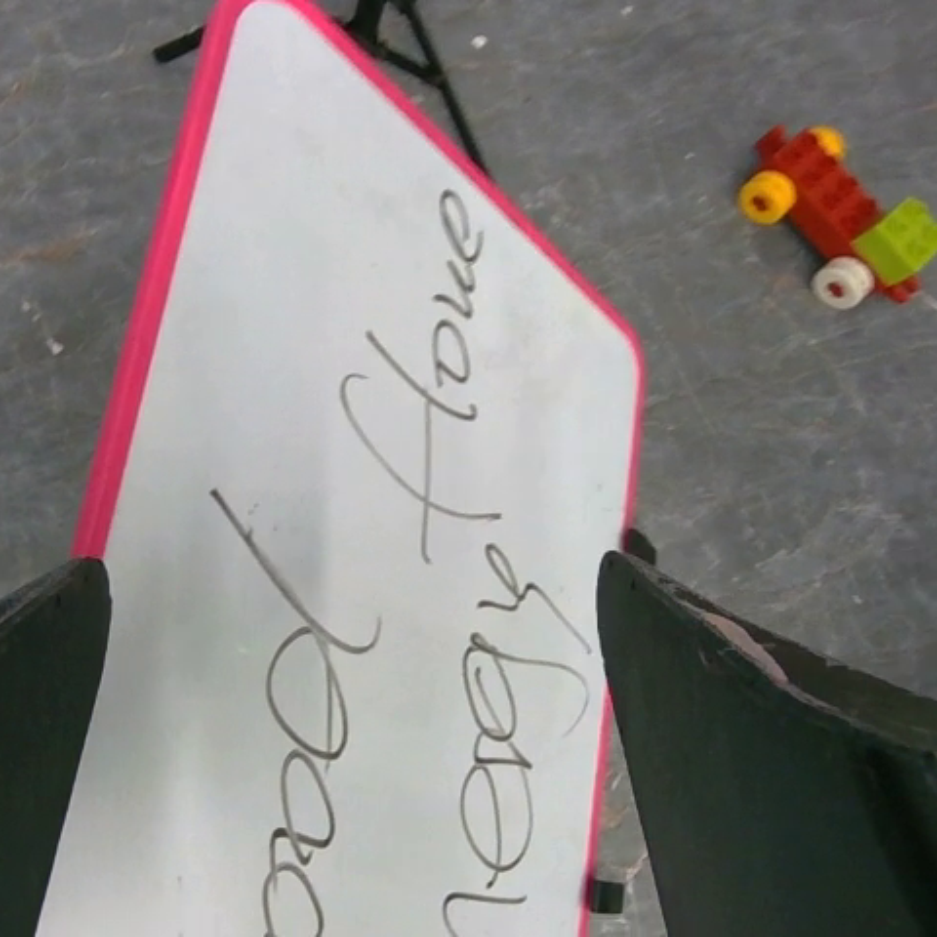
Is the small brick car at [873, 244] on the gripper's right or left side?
From what I can see, right.

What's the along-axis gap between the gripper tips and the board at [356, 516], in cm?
The board at [356, 516]: 7.0 cm.

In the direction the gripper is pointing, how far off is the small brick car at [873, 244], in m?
0.293 m forward.

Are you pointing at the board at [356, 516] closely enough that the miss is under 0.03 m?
No.

